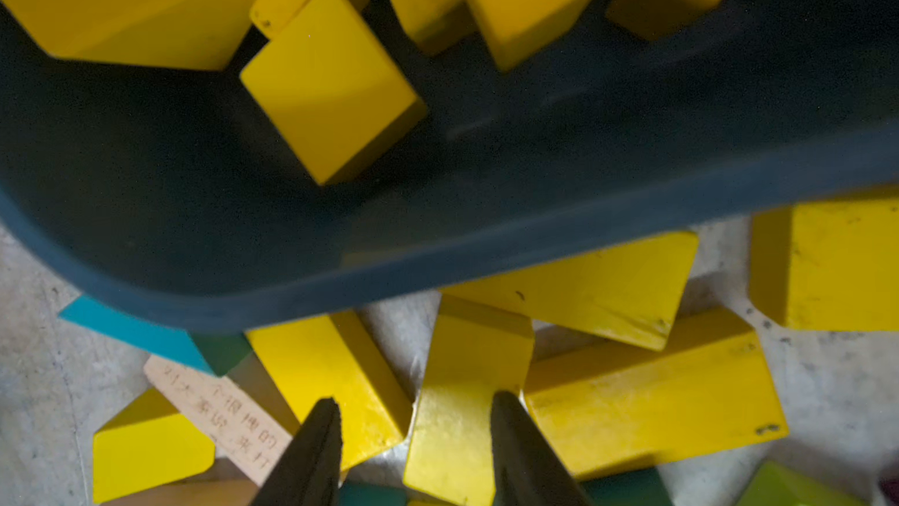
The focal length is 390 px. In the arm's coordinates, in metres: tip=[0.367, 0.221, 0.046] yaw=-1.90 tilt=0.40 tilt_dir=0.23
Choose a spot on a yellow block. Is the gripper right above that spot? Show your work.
Yellow block: pixel (467, 364)
Going straight down, the gripper lands at: (421, 405)
Offset right in the picture ≈ 0.012 m
Offset up in the picture ≈ 0.012 m
Picture right, in the arm's axes = (cos(yaw), sin(yaw)) = (cos(-1.90), sin(-1.90)) = (-0.323, -0.946)
Picture up, in the arm's axes = (-sin(yaw), cos(yaw)) = (0.946, -0.323)
Move = offset right × picture right + offset up × picture up = 0.012 × (-0.323, -0.946) + 0.012 × (0.946, -0.323) = (0.007, -0.015) m
New position = tip + move = (0.367, 0.221) + (0.007, -0.015) = (0.374, 0.206) m
Distance to move = √(0.007² + (-0.015)²) = 0.017 m
Lined up (within 0.02 m)? 0.017 < 0.02, so yes
